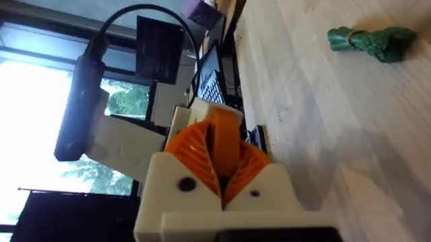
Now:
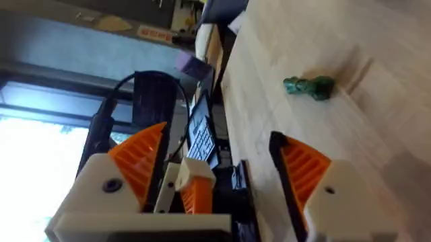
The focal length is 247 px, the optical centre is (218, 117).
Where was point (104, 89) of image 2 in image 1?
[106, 35]
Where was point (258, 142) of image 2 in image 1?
[280, 106]
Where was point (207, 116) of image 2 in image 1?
[217, 71]
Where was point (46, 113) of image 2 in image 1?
[49, 58]
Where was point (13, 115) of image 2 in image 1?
[15, 60]
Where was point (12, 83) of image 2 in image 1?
[9, 24]
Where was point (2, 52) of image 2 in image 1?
out of view
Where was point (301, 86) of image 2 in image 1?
[359, 41]
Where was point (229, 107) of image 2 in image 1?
[244, 62]
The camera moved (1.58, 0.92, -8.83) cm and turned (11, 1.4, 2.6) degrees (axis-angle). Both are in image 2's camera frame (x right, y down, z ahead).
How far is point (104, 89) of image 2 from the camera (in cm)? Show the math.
In image 1: (106, 35)
Lens distortion: small
Without the rotation = (106, 35) rotated by (-11, -1.4, -2.6) degrees = (101, 89)
Shift in x = 101 - 104 = -3 px, too small to triangulate
Depth by eye ≈ 310.2 cm
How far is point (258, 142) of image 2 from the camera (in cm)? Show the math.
In image 1: (280, 106)
Lens distortion: small
Without the rotation = (280, 106) rotated by (-11, -1.4, -2.6) degrees = (275, 151)
Shift in x = 275 - 258 = 17 px
Pixels from centre = 275 - 218 = 57 px
Depth = (focal length · move right - pixels from centre · move ahead) / shift = (247 · 1.58 - 57 · (-8.83)) / 17 = (390.26 - (-503.31)) / 17 = 893.57 / 17 = 52.6 cm
